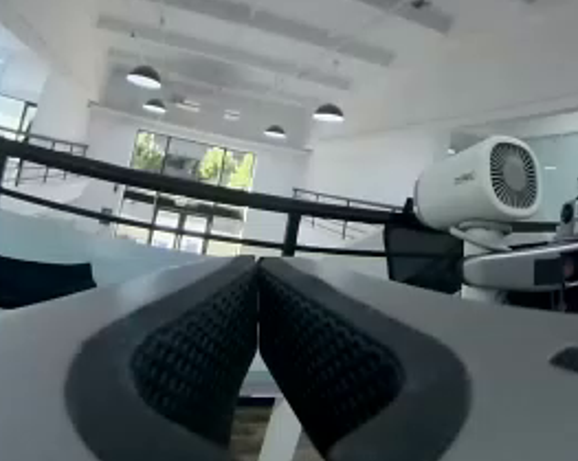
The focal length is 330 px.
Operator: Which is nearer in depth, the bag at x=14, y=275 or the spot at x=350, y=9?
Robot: the bag at x=14, y=275
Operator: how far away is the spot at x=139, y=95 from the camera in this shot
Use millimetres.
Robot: 6069 millimetres
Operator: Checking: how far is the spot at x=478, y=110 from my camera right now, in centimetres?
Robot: 453 centimetres
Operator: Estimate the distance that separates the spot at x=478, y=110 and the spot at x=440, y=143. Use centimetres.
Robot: 84 centimetres
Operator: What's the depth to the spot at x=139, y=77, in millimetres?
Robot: 4205 millimetres
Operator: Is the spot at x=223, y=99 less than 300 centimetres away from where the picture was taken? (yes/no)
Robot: no
